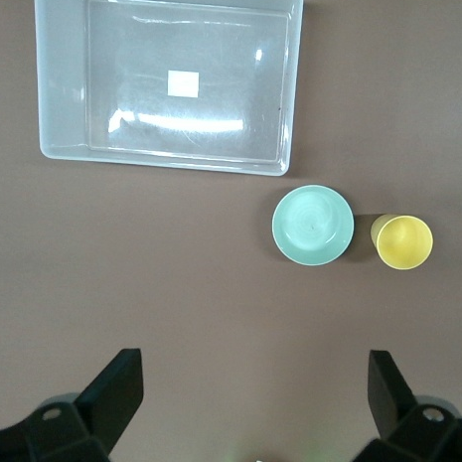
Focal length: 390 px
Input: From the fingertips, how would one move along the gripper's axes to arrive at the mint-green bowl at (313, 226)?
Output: 63 millimeters right; 26 millimeters up; 444 millimeters forward
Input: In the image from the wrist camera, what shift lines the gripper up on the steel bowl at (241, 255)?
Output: No steel bowl in this image
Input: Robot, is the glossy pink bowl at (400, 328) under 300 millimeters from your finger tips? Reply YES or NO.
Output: Not in the image
